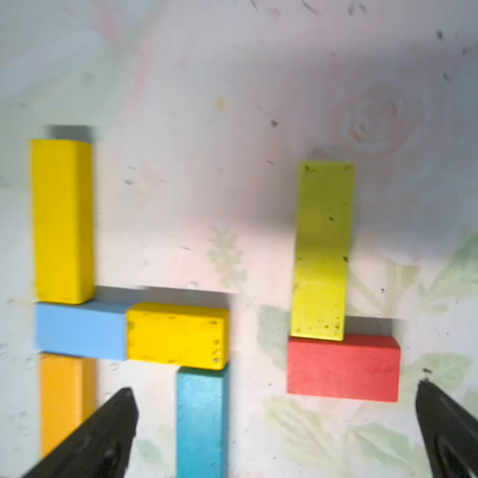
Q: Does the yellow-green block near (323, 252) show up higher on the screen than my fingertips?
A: Yes
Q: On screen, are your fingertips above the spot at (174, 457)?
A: Yes
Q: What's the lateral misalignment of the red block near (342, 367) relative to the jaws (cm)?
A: Right by 4.1 centimetres
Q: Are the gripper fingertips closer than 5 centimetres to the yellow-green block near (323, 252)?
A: No
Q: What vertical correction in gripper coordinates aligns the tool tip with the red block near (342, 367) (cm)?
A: Down by 4.2 centimetres
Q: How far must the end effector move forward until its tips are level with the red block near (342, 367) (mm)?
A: Around 45 millimetres
